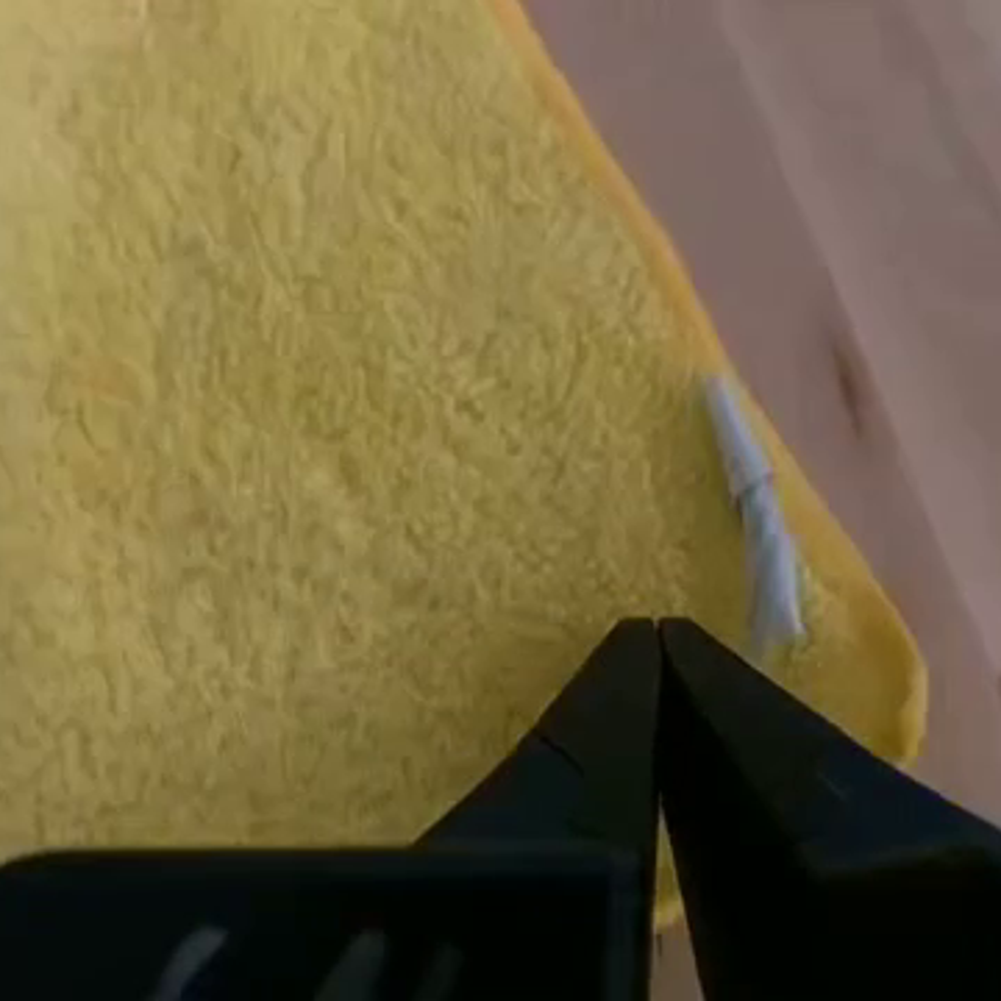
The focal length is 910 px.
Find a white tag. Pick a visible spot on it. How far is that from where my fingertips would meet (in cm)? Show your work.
Where the fingertips would meet: at (655, 658), depth ≈ 10.9 cm
White tag: at (754, 538), depth ≈ 11.3 cm
Forward = object depth − fingertip depth = 11.3 − 10.9 = 0.4 cm
Right of the fingertips ≈ 1.3 cm
Down from the fingertips ≈ -1.4 cm
Straight-line distance = √(forward² + right² + down²) = √(0.4² + 1.3² + (-1.4)²) = 2.0 cm
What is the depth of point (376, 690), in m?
0.108
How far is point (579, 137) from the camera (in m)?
0.127
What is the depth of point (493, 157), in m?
0.125
